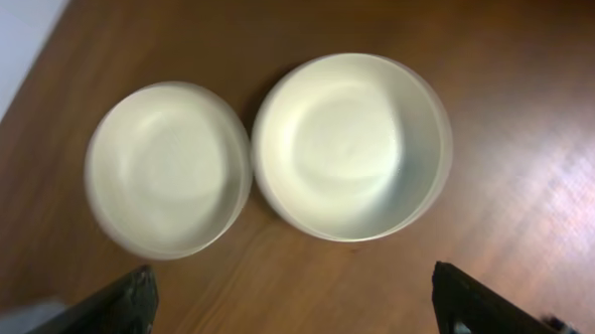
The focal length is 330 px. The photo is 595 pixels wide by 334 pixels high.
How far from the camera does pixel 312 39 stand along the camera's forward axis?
0.402 metres

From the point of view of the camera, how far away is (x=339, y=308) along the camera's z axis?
1.315ft

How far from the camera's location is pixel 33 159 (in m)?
0.453

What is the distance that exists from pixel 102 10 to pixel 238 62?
0.213m

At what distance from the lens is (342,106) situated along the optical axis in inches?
15.57

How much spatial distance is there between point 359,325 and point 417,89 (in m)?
0.290

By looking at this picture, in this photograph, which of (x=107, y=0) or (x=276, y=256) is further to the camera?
(x=107, y=0)

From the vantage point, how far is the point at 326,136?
398mm

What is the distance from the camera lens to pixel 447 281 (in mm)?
87

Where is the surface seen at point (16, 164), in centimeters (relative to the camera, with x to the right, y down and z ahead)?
(-40.8, -0.4, 45.7)

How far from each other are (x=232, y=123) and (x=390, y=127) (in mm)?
195

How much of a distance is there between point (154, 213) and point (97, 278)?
12.9 centimetres

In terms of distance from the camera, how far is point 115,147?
1.349 ft

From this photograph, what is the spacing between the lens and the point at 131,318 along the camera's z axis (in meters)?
0.081

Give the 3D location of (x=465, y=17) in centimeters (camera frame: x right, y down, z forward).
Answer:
(19.5, -17.4, 38.0)

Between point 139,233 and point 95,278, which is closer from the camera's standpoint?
point 139,233

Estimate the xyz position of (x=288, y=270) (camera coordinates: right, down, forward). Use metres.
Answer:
(-0.011, 0.128, 0.408)

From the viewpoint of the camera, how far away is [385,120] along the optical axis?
1.284 feet

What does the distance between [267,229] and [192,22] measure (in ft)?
0.941

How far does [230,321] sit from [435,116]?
359mm

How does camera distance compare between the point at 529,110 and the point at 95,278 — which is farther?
the point at 95,278
